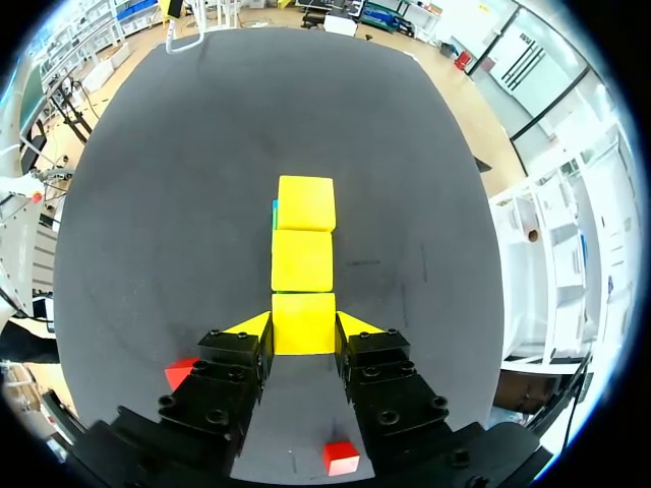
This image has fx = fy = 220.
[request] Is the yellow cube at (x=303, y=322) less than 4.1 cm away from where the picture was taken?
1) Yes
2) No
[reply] 2) No
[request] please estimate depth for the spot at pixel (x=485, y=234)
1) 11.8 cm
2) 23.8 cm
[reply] 2) 23.8 cm
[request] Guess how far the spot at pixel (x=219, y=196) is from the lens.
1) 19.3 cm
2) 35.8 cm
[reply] 1) 19.3 cm
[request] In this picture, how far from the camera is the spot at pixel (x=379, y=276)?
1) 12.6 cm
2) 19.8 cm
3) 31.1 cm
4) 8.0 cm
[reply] 2) 19.8 cm
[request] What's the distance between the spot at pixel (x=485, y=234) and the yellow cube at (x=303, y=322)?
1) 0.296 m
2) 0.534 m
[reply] 1) 0.296 m
